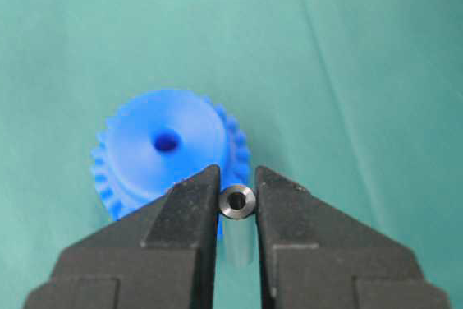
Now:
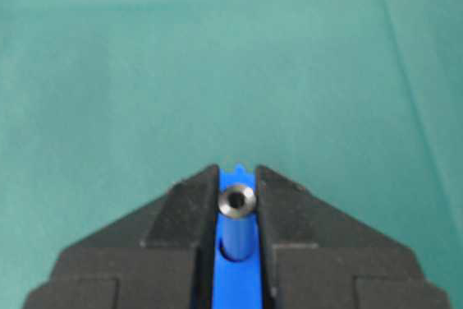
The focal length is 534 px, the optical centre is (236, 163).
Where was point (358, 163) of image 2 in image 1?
[272, 93]
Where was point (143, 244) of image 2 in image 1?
on the gripper
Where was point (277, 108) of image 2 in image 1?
[206, 53]
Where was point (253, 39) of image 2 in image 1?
[187, 1]
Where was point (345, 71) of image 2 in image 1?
[263, 23]
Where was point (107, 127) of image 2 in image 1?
[65, 73]
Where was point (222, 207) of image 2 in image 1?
moved
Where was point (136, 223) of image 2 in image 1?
on the gripper
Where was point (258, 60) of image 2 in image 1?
[191, 17]
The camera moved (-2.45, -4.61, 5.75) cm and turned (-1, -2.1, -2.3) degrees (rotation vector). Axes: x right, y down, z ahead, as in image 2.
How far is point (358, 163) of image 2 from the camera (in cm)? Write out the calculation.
Match in image 1: (272, 93)
Lens distortion: small
Corrected for the turn = (272, 93) rotated by (1, 2.1, 2.3) degrees = (295, 85)
Parallax in y = 85 − 163 = -78 px
Pixels from centre = 85 − 163 = -78 px
Depth = (focal length × move down − pixels from centre × move ahead) ÷ parallax = (534 × (-4.61) − (-78) × 5.75) ÷ (-78) = (-2461.74 − (-448.5)) ÷ (-78) = -2013.24 ÷ (-78) = 25.8 cm
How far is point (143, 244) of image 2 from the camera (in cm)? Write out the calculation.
Match in image 1: it moves with the camera, so can't triangulate
Depth by eye ≈ 9.6 cm
